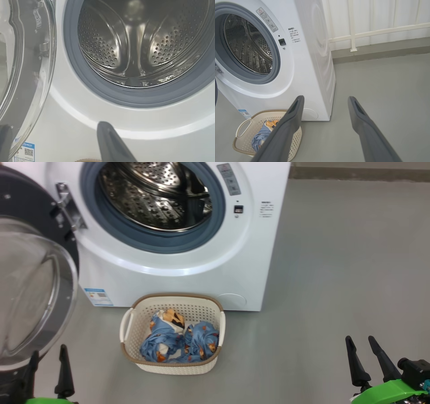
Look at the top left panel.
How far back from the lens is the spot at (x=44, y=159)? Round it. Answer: It's roughly 23 inches from the lens.
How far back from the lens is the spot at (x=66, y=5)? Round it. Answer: It's roughly 16 inches from the lens.
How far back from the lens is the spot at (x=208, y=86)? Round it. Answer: It's roughly 19 inches from the lens.
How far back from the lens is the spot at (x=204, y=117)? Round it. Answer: It's roughly 20 inches from the lens.
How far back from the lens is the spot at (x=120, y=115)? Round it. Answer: It's roughly 21 inches from the lens.
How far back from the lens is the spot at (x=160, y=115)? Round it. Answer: It's roughly 21 inches from the lens.
